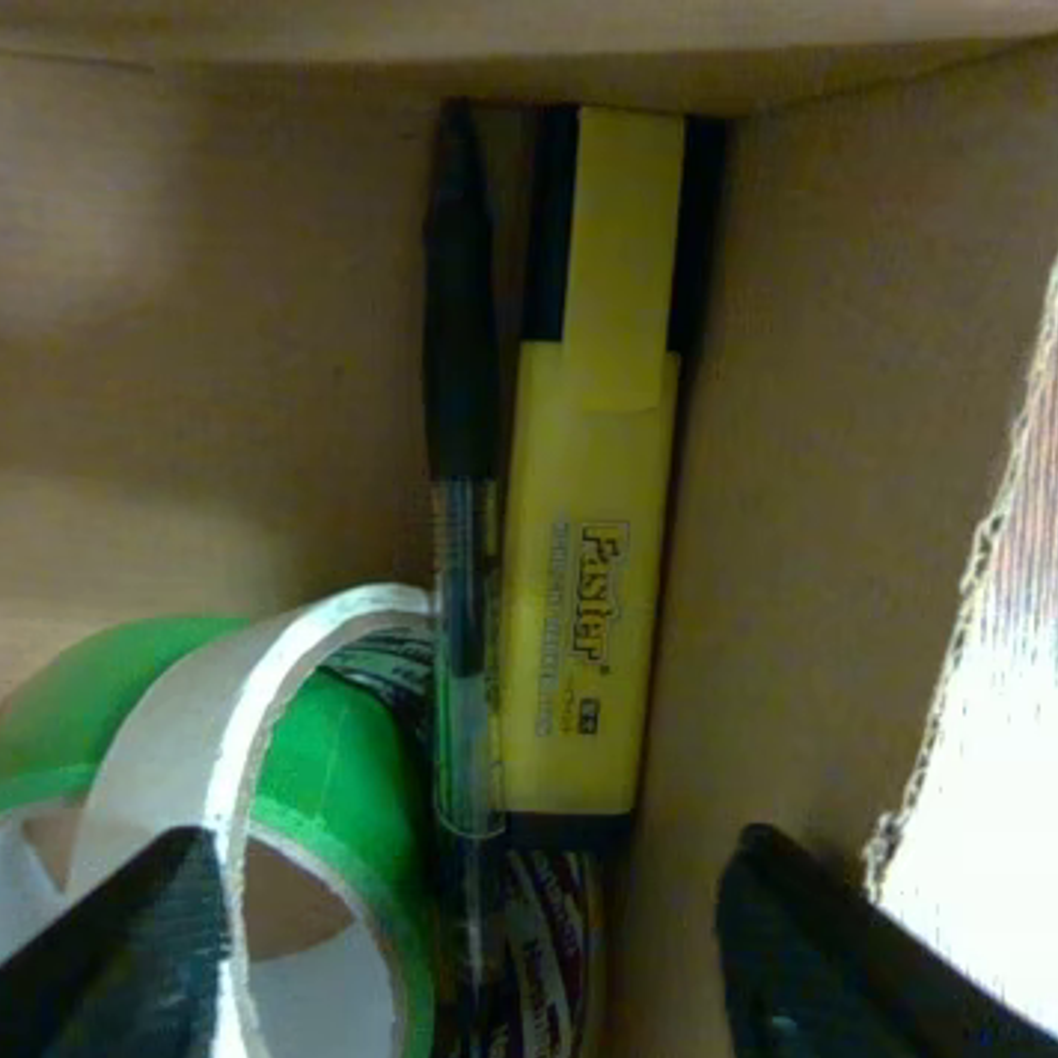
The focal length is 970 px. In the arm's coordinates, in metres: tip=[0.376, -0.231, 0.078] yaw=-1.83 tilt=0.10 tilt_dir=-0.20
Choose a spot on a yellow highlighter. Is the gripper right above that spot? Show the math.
Yellow highlighter: pixel (616, 158)
Where the gripper would land: (487, 622)
Offset right in the picture ≈ 0.017 m
Offset up in the picture ≈ 0.069 m
Picture right, in the arm's axes = (cos(yaw), sin(yaw)) = (cos(-1.83), sin(-1.83)) = (-0.256, -0.967)
Picture up, in the arm's axes = (-sin(yaw), cos(yaw)) = (0.967, -0.256)
Move = offset right × picture right + offset up × picture up = 0.017 × (-0.256, -0.967) + 0.069 × (0.967, -0.256) = (0.062, -0.034) m
Target = tip + move = (0.376, -0.231) + (0.062, -0.034) = (0.438, -0.265) m
Length of the move = √(0.062² + (-0.034)²) = 0.071 m
Lined up (within 0.02 m)? 0.071 ≥ 0.02, so no
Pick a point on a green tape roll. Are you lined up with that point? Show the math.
Green tape roll: pixel (340, 786)
Where the gripper would land: (487, 622)
Offset right in the picture ≈ -0.021 m
Offset up in the picture ≈ -0.017 m
Picture right, in the arm's axes = (cos(yaw), sin(yaw)) = (cos(-1.83), sin(-1.83)) = (-0.256, -0.967)
Picture up, in the arm's axes = (-sin(yaw), cos(yaw)) = (0.967, -0.256)
Move = offset right × picture right + offset up × picture up = -0.021 × (-0.256, -0.967) + (-0.017) × (0.967, -0.256) = (-0.011, 0.025) m
Target = tip + move = (0.376, -0.231) + (-0.011, 0.025) = (0.365, -0.206) m
Length of the move = √((-0.011)² + 0.025²) = 0.027 m
Lined up (within 0.02 m)? 0.027 ≥ 0.02, so no
